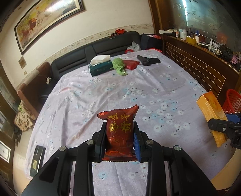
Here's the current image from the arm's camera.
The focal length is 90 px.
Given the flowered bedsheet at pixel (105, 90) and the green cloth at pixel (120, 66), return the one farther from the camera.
The green cloth.

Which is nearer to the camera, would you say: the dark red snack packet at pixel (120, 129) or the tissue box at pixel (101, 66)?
The dark red snack packet.

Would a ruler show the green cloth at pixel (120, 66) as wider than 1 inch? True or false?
True.

